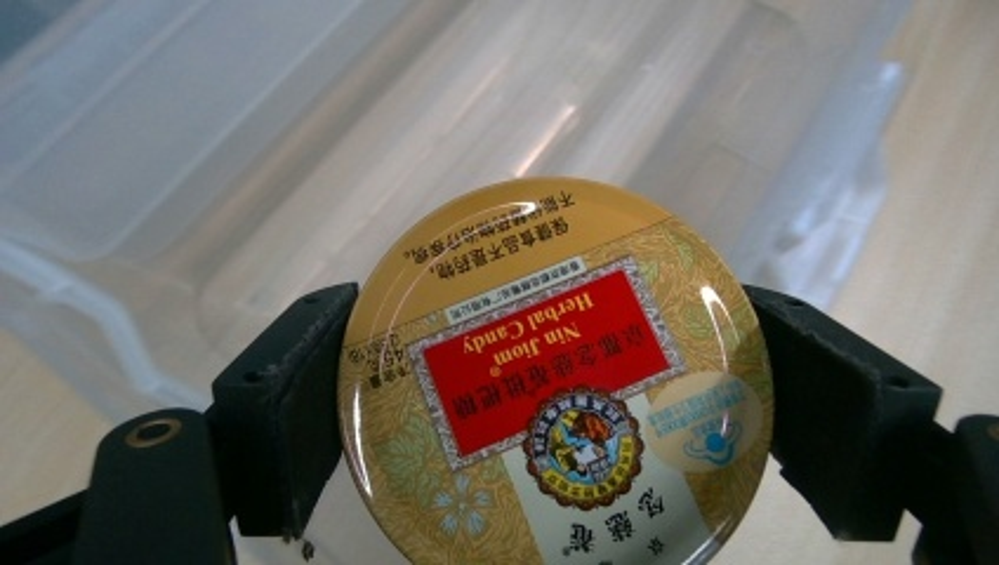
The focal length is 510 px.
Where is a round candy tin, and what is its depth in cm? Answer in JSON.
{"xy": [557, 399], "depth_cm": 7.7}
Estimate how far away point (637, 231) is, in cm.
8.3
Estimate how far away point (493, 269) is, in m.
0.08
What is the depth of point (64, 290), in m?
0.23
